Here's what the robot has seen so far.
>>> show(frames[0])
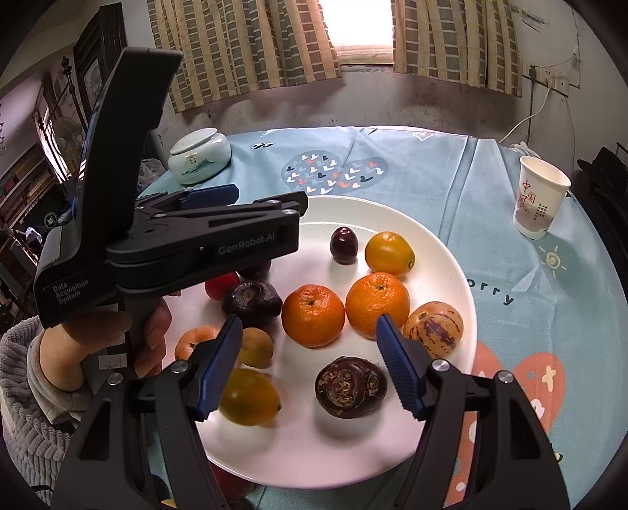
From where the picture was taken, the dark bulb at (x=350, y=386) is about 12.5 cm away.
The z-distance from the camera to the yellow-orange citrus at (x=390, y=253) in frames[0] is 18.0 cm.
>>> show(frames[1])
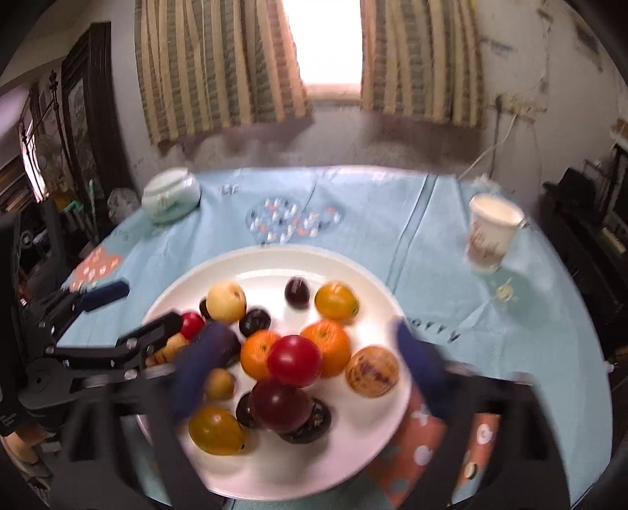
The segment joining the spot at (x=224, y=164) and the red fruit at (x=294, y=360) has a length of 116.4 cm.
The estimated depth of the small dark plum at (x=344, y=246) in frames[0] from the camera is 20.8 cm.
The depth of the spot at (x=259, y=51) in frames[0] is 61.9 cm.
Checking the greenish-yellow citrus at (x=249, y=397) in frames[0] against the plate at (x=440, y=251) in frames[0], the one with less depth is the greenish-yellow citrus.
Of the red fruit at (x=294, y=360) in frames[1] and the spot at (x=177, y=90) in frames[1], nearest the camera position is the red fruit at (x=294, y=360) in frames[1].
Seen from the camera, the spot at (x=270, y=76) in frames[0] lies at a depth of 66.5 cm.
